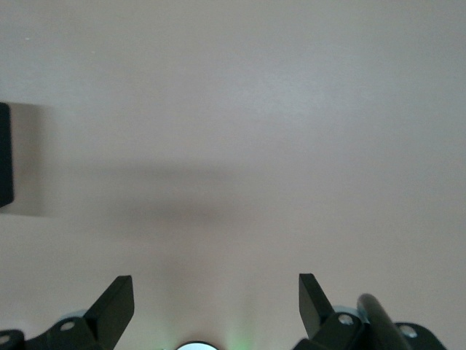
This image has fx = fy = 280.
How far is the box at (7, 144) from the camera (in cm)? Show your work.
Actual size ≈ 21.5 cm
Opposite edges: (7, 104), (7, 204)
Size in pixels = 204 - 104 = 100 px
Distance from the camera = focal length * actual size / size in pixels = 280 * 21.5 / 100 = 60.2 cm
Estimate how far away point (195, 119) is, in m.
0.592
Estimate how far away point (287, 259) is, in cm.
64.3
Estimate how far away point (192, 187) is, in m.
0.618
